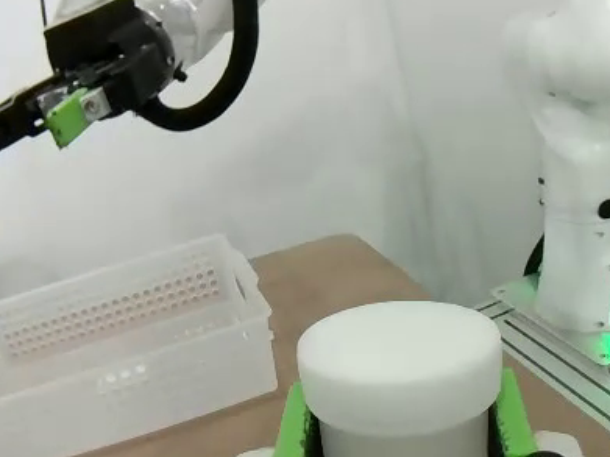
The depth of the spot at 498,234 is 63.4 in.
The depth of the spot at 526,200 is 62.6 in.
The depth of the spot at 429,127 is 57.3 in.
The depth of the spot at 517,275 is 65.8 in.
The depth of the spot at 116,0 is 14.9 in.
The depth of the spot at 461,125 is 57.6 in.
